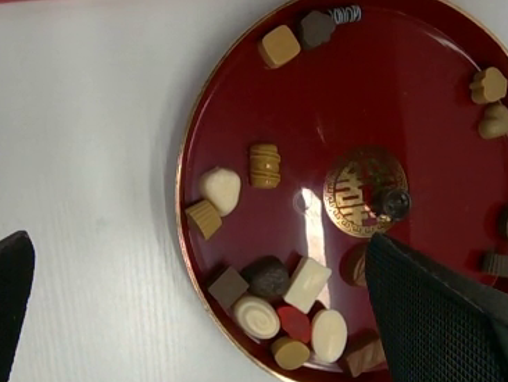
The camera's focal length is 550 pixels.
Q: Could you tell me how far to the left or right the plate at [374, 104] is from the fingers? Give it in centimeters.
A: right by 12.9 centimeters
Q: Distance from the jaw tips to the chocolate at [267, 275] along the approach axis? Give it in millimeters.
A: 112 millimeters
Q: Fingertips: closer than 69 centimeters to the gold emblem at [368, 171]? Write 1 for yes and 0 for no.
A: 1
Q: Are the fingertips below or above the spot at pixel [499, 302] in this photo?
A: above
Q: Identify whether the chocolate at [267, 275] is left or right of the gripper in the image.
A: right
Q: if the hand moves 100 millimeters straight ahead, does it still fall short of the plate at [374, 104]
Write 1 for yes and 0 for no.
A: 1
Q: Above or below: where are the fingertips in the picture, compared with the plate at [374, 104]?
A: below
